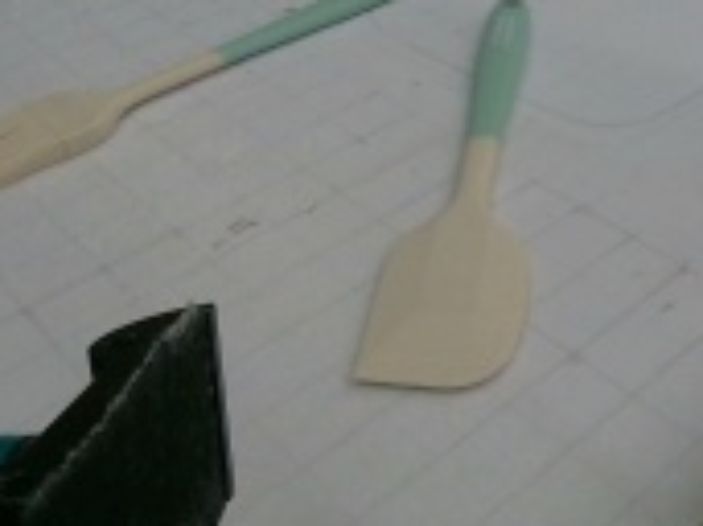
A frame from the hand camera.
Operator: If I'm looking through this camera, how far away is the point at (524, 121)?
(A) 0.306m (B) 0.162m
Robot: (A)
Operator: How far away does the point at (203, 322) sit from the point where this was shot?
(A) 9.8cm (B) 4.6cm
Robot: (A)
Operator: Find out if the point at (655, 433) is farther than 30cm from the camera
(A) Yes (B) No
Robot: (B)
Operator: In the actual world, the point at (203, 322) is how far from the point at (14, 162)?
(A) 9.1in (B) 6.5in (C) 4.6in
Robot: (A)
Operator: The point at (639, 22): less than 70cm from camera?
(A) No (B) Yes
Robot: (B)
